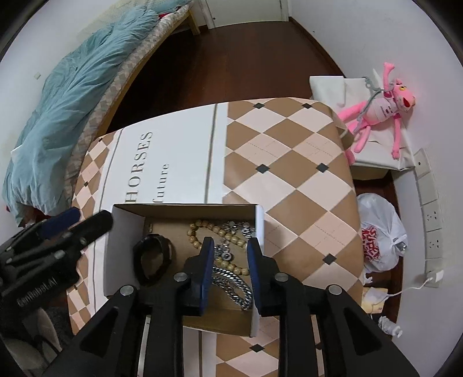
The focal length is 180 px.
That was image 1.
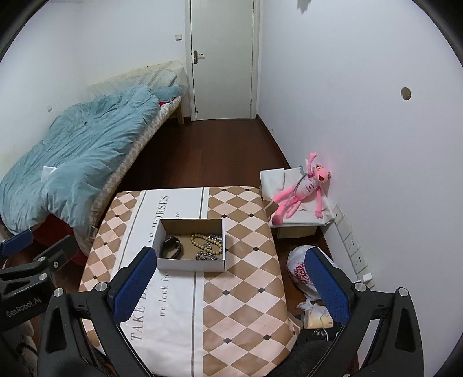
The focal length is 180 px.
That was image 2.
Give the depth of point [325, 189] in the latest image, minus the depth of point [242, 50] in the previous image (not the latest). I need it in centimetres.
-18.4 centimeters
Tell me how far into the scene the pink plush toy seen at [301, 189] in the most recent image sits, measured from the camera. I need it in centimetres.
approx. 91.2 centimeters
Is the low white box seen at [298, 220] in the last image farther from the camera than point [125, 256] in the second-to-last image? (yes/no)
yes
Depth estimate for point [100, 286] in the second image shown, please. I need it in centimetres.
approx. 6.1 centimeters
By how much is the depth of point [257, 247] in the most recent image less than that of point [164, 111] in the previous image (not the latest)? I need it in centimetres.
50.4 centimeters
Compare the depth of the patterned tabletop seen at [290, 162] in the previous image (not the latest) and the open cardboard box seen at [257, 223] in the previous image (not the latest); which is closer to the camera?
the open cardboard box
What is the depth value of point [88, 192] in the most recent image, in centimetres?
approx. 53.8 centimeters
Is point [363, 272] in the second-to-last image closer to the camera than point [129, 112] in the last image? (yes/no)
yes
